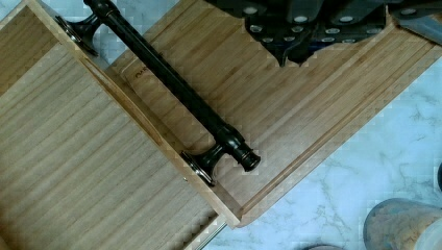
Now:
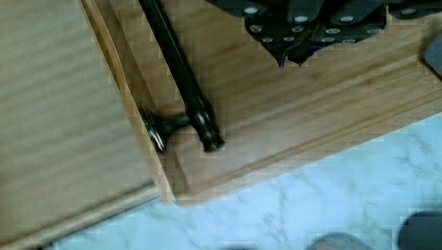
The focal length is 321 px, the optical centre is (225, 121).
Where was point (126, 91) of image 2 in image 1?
[163, 142]
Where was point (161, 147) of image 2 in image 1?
[209, 180]
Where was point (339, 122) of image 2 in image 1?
[348, 104]
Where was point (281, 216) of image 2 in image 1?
[330, 203]
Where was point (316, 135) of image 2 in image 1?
[333, 123]
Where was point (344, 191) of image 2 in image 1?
[376, 161]
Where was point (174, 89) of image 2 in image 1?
[198, 126]
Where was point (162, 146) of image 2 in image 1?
[209, 179]
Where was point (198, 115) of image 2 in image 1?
[229, 141]
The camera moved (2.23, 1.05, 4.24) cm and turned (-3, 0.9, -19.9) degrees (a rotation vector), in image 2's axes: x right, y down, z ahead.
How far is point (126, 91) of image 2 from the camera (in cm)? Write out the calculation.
In image 1: (163, 142)
Lens distortion: small
Corrected for the turn = (163, 142) rotated by (3, -0.9, 19.9) degrees = (157, 102)
Parallax in x = 157 - 126 = 31 px
Pixels from centre = 157 - 225 = -68 px
Depth = (focal length * move right - pixels from centre * move ahead) / parallax = (321 * 2.23 - (-68) * 4.24) / 31 = (715.83 - (-288.32)) / 31 = 1004.15 / 31 = 32.4 cm
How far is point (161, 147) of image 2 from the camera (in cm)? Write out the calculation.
In image 1: (209, 180)
Lens distortion: small
Corrected for the turn = (209, 180) rotated by (3, -0.9, 19.9) degrees = (188, 153)
Parallax in x = 188 - 161 = 27 px
Pixels from centre = 188 - 225 = -37 px
Depth = (focal length * move right - pixels from centre * move ahead) / parallax = (321 * 2.23 - (-37) * 4.24) / 27 = (715.83 - (-156.88)) / 27 = 872.71 / 27 = 32.3 cm
